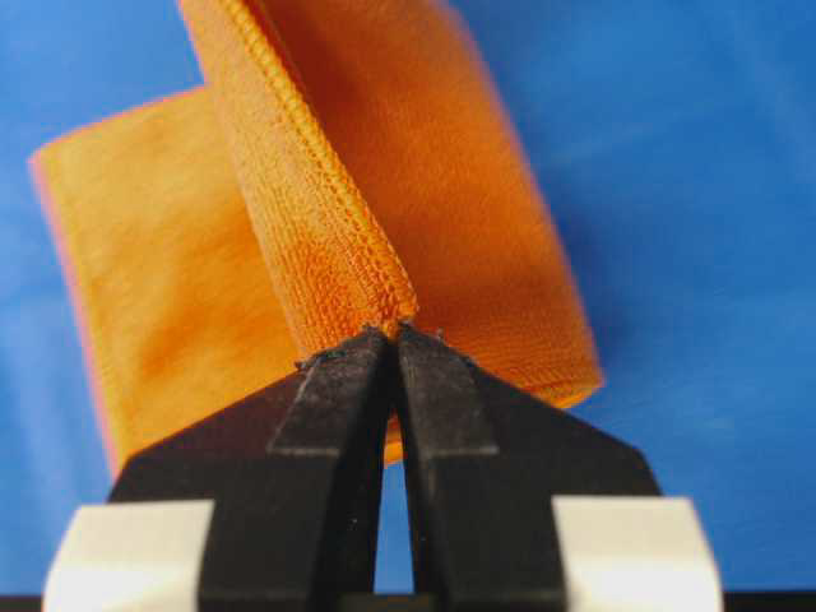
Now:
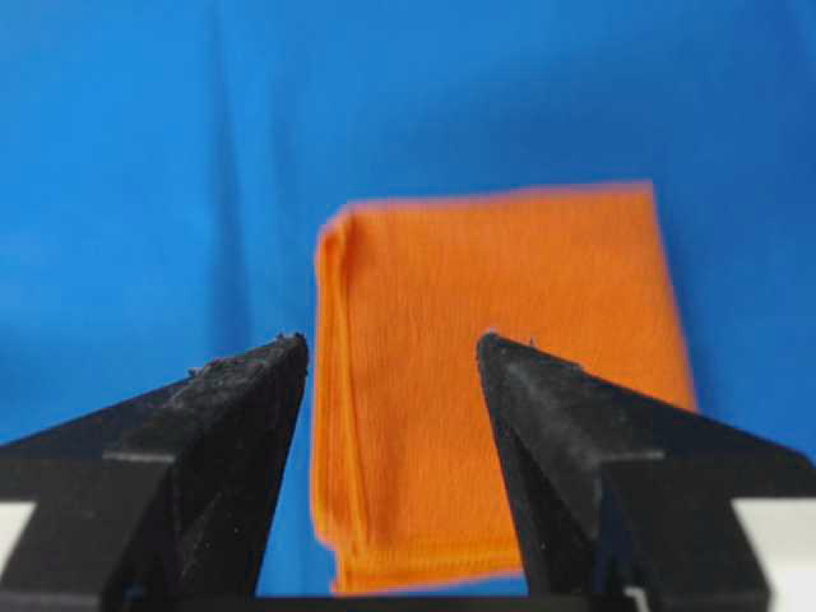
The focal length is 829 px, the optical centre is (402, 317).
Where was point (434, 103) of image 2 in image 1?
out of view
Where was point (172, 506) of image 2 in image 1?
on the gripper
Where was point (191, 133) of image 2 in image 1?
out of view
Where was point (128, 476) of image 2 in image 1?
on the gripper
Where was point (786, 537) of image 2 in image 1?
on the gripper
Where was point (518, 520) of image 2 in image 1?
on the gripper
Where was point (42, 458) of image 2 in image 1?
on the gripper
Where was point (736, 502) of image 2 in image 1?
on the gripper
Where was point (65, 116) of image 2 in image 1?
out of view
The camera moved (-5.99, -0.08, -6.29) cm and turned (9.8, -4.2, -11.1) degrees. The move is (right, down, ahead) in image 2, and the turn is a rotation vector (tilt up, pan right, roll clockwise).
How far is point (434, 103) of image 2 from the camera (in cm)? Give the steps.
Same point in image 1: out of view, so can't triangulate
Estimated depth ≈ 40.1 cm
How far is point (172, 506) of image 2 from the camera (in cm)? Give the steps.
Same point in image 1: it moves with the camera, so can't triangulate
Estimated depth ≈ 8.7 cm
